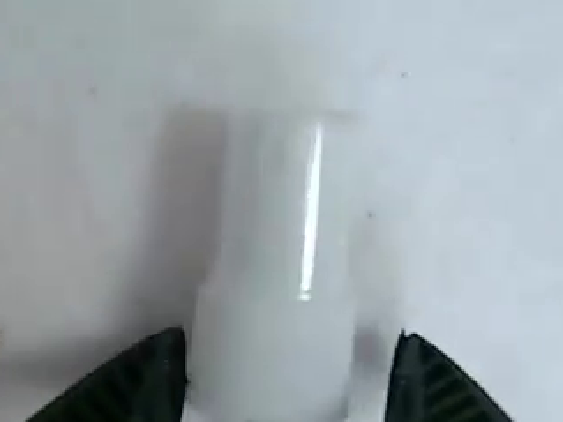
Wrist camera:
Operator: distance from camera to the surface at (540, 69) (centimetres)?
Robot: 16.0cm
Operator: distance from camera to the surface at (307, 348) (centimetres)?
Robot: 12.9cm
Operator: distance from camera to the surface at (23, 43) (centimetres)?
Robot: 14.2cm
Operator: distance from camera to the surface at (110, 97) (centimetres)?
Robot: 14.5cm
Operator: distance from camera to the surface at (292, 361) (centimetres)?
Robot: 12.8cm
Operator: distance from camera to the surface at (336, 329) (centimetres)?
Robot: 13.2cm
